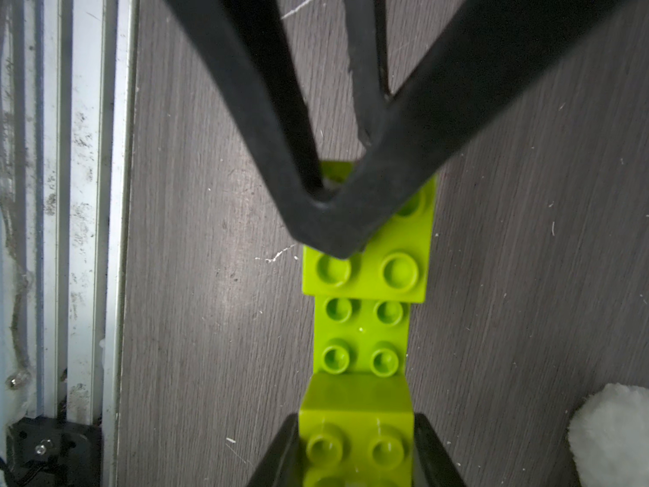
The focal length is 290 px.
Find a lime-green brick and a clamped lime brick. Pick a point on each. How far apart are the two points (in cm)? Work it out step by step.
Lime-green brick: at (360, 329), depth ≈ 9.4 cm
Clamped lime brick: at (355, 414), depth ≈ 7.9 cm
Difference across the image ≈ 1.8 cm
Depth difference = 9.4 − 7.9 = 1.5 cm
Total distance = √(difference across the image² + depth difference²) = √(1.8² + 1.5²) = 2.3 cm
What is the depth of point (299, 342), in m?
0.231
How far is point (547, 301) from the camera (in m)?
0.220
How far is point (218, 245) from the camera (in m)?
0.221
